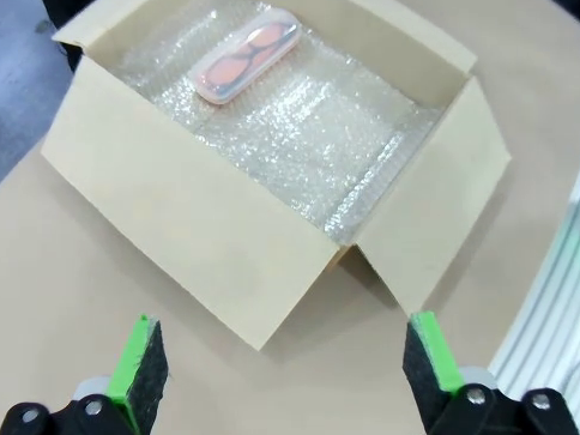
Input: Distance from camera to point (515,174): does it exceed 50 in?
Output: nope
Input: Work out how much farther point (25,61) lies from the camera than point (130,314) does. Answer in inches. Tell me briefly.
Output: Something like 43.9 in.
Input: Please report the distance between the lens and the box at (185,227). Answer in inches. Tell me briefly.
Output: 15.9 in or so.
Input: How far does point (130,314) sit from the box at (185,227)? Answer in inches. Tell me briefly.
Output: Looks like 4.7 in.
